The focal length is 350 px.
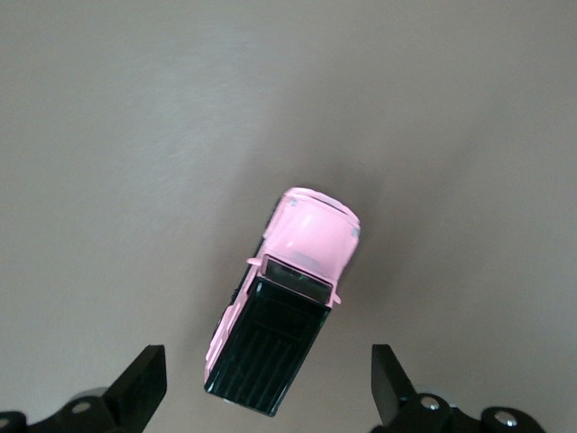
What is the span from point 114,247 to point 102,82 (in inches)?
3.91

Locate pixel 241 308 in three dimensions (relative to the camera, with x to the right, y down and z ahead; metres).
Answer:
(-0.026, 0.046, 0.182)

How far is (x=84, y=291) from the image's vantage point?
0.222m

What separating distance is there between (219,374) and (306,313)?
57mm

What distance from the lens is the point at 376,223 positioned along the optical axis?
230 mm

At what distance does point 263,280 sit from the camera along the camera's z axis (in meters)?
0.179

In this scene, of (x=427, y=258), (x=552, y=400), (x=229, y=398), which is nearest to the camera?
(x=229, y=398)

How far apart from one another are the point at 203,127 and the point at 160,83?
3.5 cm

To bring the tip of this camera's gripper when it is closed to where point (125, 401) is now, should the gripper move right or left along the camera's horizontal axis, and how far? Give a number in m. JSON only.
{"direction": "left", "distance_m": 0.045}

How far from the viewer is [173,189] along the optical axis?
0.216 metres

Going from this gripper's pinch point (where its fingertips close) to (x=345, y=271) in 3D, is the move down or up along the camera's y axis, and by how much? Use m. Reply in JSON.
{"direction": "up", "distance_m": 0.028}

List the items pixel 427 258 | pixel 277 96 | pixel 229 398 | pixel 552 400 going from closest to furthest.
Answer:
pixel 229 398
pixel 277 96
pixel 427 258
pixel 552 400

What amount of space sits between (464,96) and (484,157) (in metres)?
0.042

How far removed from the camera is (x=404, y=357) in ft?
0.808

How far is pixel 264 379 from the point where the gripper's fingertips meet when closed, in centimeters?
3.3

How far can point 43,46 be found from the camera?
0.197 meters

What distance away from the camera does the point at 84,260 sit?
8.63 inches

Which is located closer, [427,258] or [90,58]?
[90,58]

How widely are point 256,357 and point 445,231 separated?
147 mm

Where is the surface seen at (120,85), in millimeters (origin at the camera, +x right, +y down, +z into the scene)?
(-100, -79, 204)

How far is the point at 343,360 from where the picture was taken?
0.799 feet

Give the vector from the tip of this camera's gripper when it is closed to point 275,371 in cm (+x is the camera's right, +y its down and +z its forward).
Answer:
(0.2, 1.9, 2.3)

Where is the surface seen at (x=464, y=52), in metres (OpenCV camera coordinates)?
(0.107, -0.103, 0.214)

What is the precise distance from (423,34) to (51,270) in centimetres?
27.3

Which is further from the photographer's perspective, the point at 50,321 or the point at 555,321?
the point at 555,321

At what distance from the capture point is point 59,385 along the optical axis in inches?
9.10
